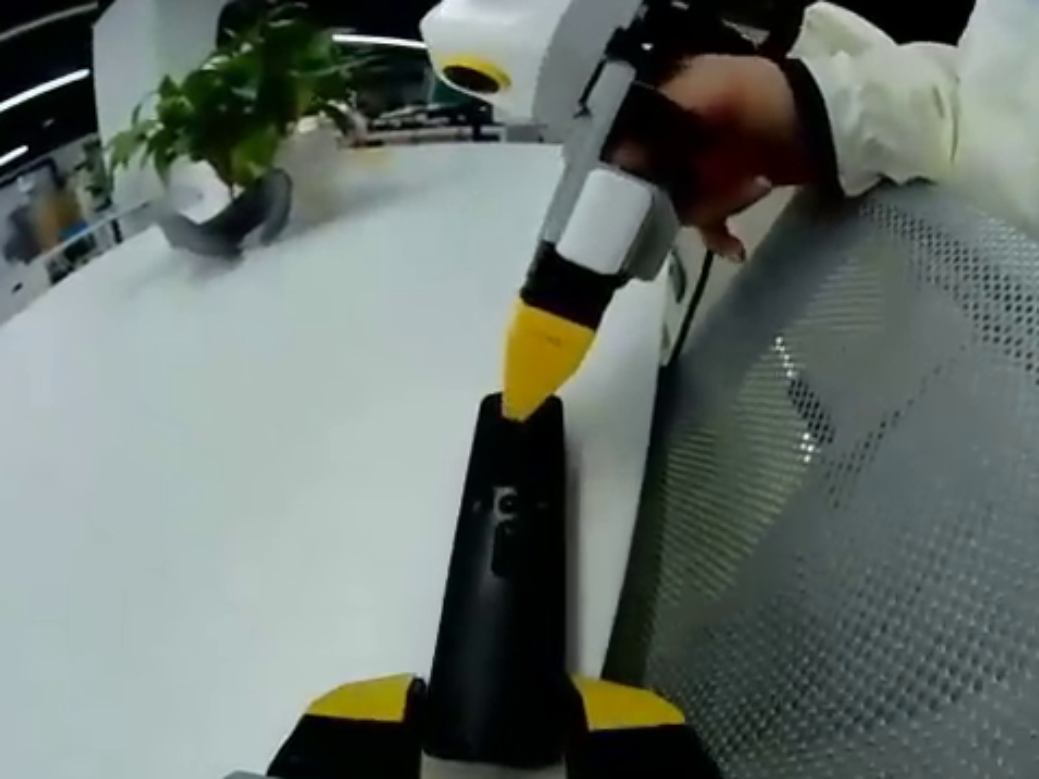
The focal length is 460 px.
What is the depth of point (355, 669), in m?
0.129
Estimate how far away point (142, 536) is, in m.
0.162
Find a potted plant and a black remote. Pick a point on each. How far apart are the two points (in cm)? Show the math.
Potted plant: pixel (235, 99), depth ~ 36.5 cm
Black remote: pixel (507, 586), depth ~ 12.1 cm
Offset in the image plane ~ 55.2 cm
Depth offset = 36.5 - 12.1 = 24.4 cm
Total distance = sqrt(offset in the image plane**2 + depth offset**2) = sqrt(55.2**2 + 24.4**2) = 60.4 cm
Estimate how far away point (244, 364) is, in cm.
26.3
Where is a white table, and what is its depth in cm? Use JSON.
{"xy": [151, 523], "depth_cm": 16.8}
